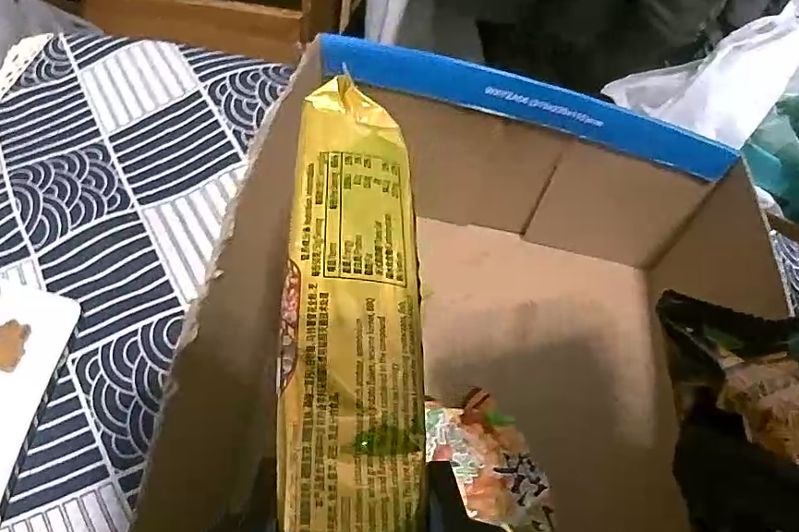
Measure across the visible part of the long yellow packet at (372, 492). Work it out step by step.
Real size ≈ 2.7 cm
Edge pixels: (279, 492), (423, 493)
Size in the image = √((423 - 279)² + (493 - 492)²) = 144 px
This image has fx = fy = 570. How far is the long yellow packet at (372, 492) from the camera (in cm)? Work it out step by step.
Depth = focal length · real size / size in the image = 570 · 2.7 / 144 = 10.7 cm
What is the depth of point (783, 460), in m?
0.084
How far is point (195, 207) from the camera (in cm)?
32.0
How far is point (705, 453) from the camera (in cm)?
10.1
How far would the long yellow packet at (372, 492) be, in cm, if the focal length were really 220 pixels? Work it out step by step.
Depth = focal length · real size / size in the image = 220 · 2.7 / 144 = 4.1 cm
